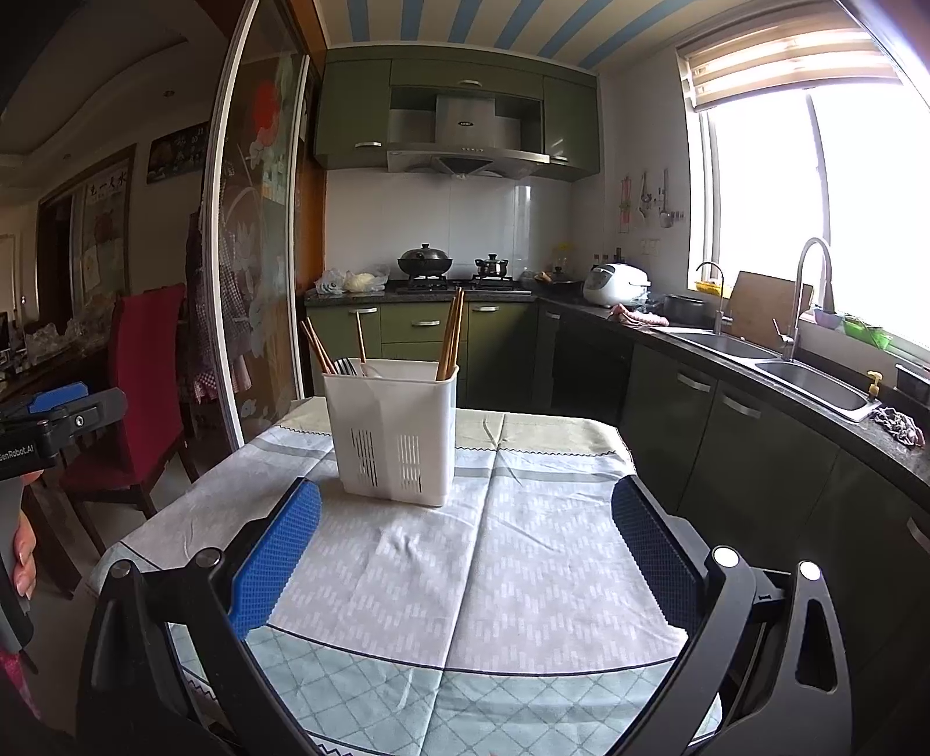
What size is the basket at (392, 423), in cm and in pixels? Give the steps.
Actual size ≈ 16.3 cm
Edge pixels: (385, 498), (390, 360)
Size in pixels = √((390 - 385)² + (498 - 360)²) = 138 px
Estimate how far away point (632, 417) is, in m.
1.150
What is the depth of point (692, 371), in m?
0.843
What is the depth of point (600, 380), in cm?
134.1
